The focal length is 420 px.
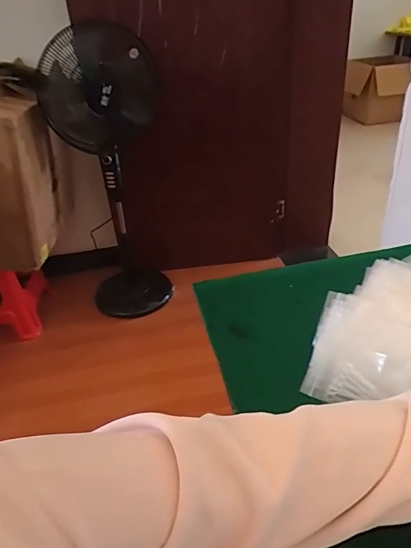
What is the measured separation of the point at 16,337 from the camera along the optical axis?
1671mm

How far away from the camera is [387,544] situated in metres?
0.422

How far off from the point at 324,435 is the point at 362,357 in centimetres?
21.2

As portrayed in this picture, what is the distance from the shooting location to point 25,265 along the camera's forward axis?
4.658 feet

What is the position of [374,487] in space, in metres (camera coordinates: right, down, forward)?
(0.134, 0.169, 0.332)

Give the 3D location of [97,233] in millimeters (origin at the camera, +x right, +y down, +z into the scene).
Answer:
(-491, -182, 1905)

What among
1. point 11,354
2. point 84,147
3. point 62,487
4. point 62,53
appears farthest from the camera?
point 11,354

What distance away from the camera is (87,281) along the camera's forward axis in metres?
2.007

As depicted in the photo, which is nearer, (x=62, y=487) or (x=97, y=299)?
(x=62, y=487)

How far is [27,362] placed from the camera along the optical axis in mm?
1686

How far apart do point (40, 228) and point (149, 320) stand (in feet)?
2.074

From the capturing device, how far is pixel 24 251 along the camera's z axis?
4.625ft

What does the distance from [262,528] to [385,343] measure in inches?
11.41

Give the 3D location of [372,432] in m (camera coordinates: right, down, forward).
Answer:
(0.134, 0.127, 0.338)

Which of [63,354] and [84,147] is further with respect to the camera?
[63,354]

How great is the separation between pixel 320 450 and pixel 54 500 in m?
0.191

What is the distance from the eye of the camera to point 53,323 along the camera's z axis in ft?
5.889

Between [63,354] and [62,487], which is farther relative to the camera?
[63,354]

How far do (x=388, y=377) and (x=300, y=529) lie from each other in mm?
245

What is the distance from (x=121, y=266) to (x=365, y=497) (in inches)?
69.18

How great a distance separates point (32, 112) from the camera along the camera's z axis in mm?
1308

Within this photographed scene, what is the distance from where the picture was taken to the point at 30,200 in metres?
1.382

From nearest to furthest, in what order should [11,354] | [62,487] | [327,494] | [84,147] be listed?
1. [62,487]
2. [327,494]
3. [84,147]
4. [11,354]
